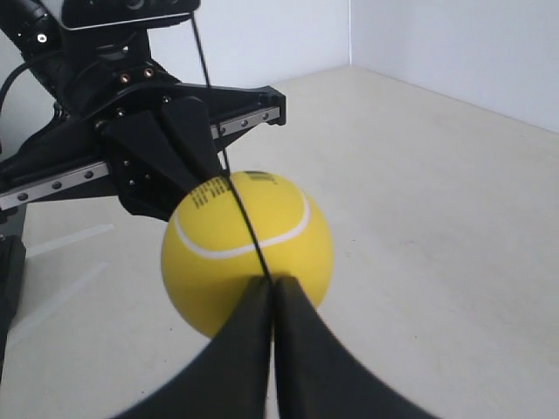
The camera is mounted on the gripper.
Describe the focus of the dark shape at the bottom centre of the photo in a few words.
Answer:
Blurry and out of focus
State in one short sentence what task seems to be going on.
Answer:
A black robotic gripper seems to be grasping or handling a yellow ball.
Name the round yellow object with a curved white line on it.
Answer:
A ball, resembling a tennis ball
Distance, the spot at pixel (464, 146) to the ball seen at (245, 252)? (in cm) Leave out the unit.
Answer:
58.0
Which one is farther, camera-wise: the spot at pixel (464, 146) or the spot at pixel (151, 247)?
Answer:
spot at pixel (464, 146)
Does the gap between the lens and the spot at pixel (557, 235) exceed 18 centimeters?
Answer:
yes
Please report the distance between the lens and the ball seen at (245, 252). (in cm) Leave out the unit.
Answer:
11.2
